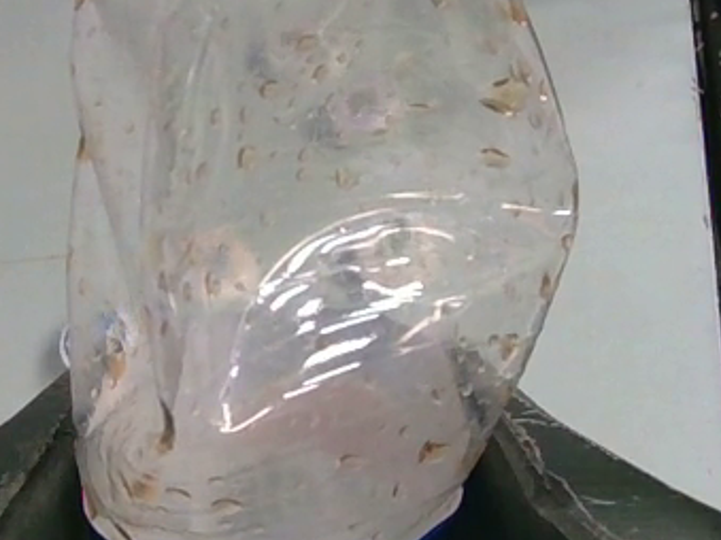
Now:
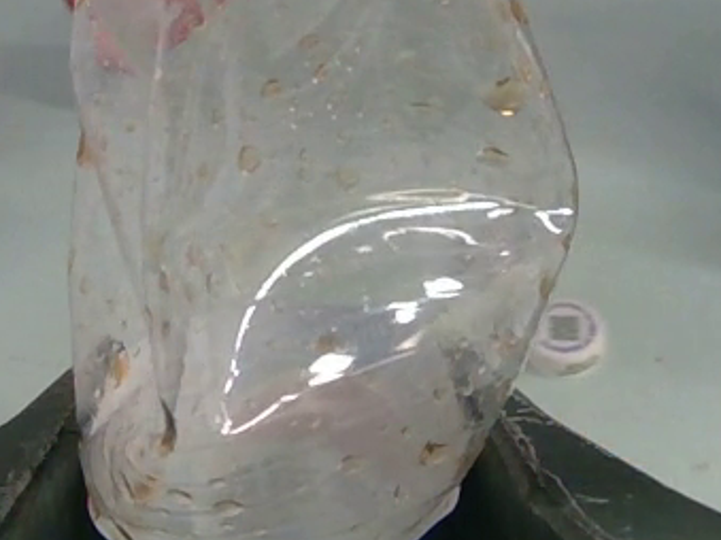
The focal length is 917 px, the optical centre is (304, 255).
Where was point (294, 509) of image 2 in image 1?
moved
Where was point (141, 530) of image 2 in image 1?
moved
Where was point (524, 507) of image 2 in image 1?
on the gripper
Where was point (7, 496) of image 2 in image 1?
on the gripper
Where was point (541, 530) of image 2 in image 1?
on the gripper
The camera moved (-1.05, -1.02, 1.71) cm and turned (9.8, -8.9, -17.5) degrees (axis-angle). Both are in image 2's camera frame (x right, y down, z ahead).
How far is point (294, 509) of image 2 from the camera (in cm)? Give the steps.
Same point in image 1: it moved, so can't triangulate
Estimated depth ≈ 8.7 cm
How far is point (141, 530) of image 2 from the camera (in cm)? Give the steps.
Same point in image 1: it moved, so can't triangulate
Estimated depth ≈ 8.8 cm
